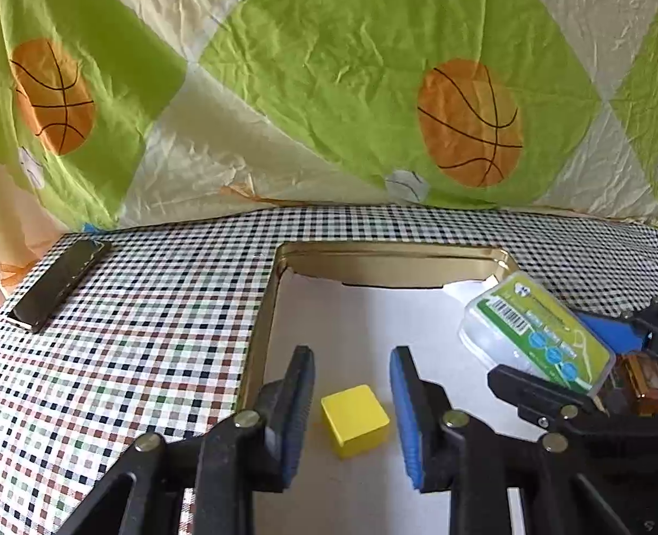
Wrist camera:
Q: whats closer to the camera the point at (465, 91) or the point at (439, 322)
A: point at (439, 322)
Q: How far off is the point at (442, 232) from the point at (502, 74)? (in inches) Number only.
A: 8.3
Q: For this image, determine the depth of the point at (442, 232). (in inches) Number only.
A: 15.0
